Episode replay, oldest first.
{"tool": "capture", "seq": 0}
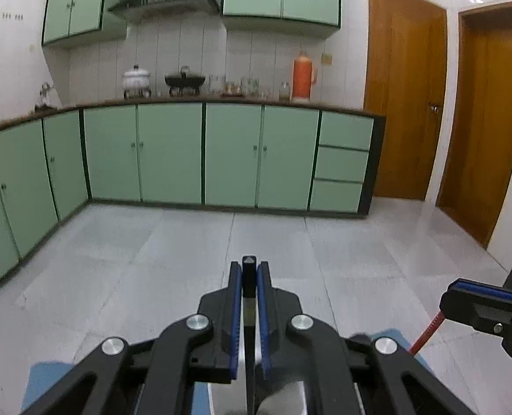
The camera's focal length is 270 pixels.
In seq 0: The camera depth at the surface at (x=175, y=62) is 1.94 m.
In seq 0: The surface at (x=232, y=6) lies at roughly 1.39 m from the camera.
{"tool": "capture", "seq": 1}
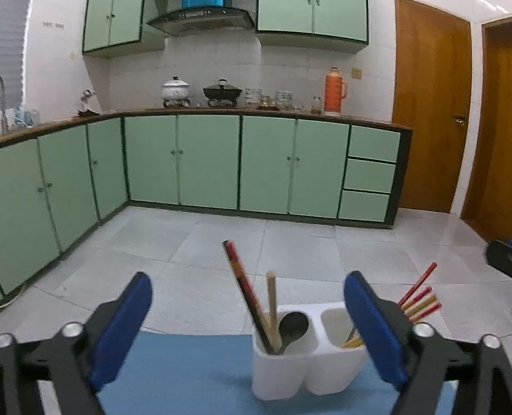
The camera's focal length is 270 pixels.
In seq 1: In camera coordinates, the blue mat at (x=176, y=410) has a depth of 0.27 m.
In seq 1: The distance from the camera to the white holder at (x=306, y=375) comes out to 0.28 m.
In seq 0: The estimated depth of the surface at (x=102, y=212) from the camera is 1.75 m.
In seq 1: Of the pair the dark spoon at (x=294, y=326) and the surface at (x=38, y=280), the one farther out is the surface at (x=38, y=280).
